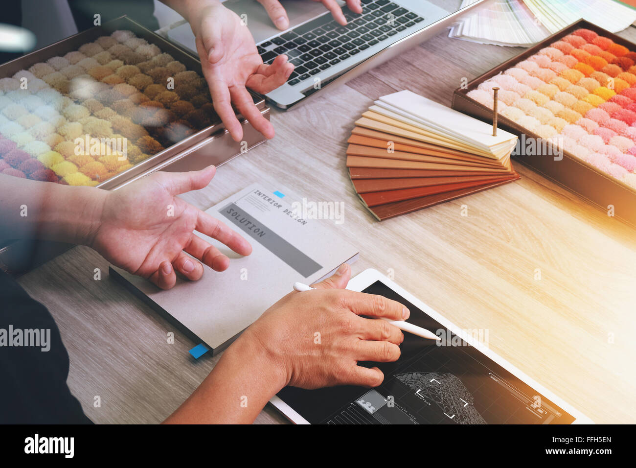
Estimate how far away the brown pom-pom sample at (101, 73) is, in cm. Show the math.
Endpoints: (92, 77), (108, 67)
Real span ~ 4.3 cm
Span in pixels = sqrt((108 - 92)**2 + (77 - 67)**2) = 19 px
Focal length ~ 540 px
Distance from the camera = focal length * real span / span in pixels = 540 * 4.3 / 19 = 122.2 cm
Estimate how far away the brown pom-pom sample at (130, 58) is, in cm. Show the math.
Endpoints: (118, 57), (145, 59)
Real span ~ 6.2 cm
Span in pixels = sqrt((145 - 118)**2 + (59 - 57)**2) = 27 px
Distance from the camera = focal length * real span / span in pixels = 540 * 6.2 / 27 = 124.0 cm
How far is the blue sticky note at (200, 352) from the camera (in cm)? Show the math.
Endpoints: (191, 355), (205, 346)
Real span ~ 2.6 cm
Span in pixels = sqrt((205 - 191)**2 + (355 - 346)**2) = 17 px
Distance from the camera = focal length * real span / span in pixels = 540 * 2.6 / 17 = 82.6 cm
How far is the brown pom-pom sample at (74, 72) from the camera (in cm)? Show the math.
Endpoints: (59, 71), (85, 72)
Real span ~ 5.8 cm
Span in pixels = sqrt((85 - 59)**2 + (72 - 71)**2) = 26 px
Distance from the camera = focal length * real span / span in pixels = 540 * 5.8 / 26 = 120.5 cm
